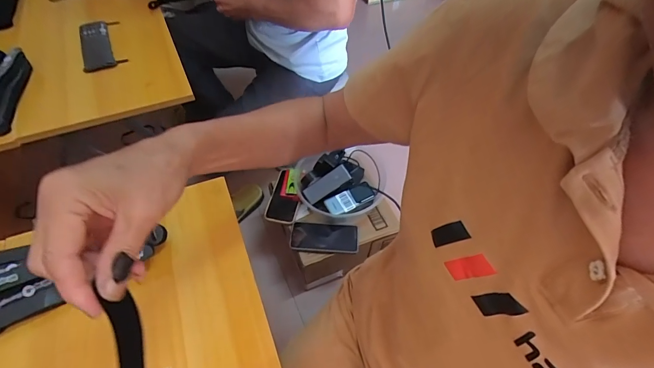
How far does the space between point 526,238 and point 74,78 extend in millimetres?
826

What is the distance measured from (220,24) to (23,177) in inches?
32.37

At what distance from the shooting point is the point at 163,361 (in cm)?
37.7

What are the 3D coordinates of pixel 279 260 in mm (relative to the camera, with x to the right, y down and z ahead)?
(-142, 229, 1007)

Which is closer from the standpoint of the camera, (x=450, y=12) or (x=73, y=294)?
(x=73, y=294)

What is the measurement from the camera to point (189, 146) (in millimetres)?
244

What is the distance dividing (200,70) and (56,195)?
0.93 m

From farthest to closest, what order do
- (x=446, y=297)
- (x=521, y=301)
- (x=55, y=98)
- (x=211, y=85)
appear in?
(x=211, y=85) → (x=55, y=98) → (x=446, y=297) → (x=521, y=301)

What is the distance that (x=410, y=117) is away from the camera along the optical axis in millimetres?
282

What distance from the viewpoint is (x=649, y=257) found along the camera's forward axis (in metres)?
0.16

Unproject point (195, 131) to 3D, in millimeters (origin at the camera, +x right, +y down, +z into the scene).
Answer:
(-101, -40, 256)

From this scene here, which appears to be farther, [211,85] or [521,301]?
[211,85]

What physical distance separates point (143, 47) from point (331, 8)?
407 millimetres

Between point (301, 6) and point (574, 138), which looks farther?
point (301, 6)

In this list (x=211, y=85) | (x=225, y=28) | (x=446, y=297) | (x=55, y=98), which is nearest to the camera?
(x=446, y=297)

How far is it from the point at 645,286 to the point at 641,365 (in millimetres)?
49

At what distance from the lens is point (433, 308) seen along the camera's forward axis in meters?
0.29

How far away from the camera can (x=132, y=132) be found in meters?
1.19

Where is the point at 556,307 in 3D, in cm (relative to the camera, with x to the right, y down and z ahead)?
(13.4, 7.2, 19.6)

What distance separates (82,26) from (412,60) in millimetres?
838

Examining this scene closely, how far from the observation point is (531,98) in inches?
7.19

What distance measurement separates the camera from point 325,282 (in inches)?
37.17

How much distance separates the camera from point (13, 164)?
104.6 cm
